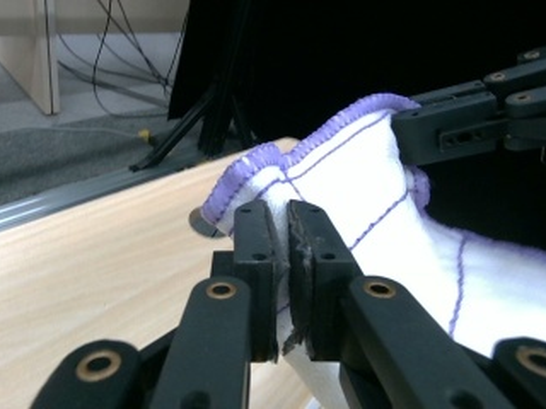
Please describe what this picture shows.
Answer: Black robotic grippers are handling a white cloth with purple stitching above a light wooden table, with cables and a dark stand visible in the background.
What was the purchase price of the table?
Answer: The photo cannot show that.
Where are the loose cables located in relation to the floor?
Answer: The loose cables are hanging down to and lying on the grey floor.
the surface at [108, 51] further from lens than the cloth located at [364, 195]
Answer: yes
